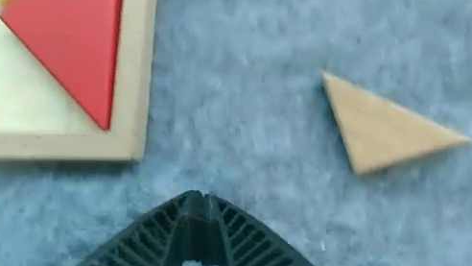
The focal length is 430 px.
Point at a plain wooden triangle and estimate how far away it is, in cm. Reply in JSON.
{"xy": [386, 129], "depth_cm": 12.9}
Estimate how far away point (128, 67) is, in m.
0.15
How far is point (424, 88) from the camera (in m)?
0.14
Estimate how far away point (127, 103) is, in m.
0.15
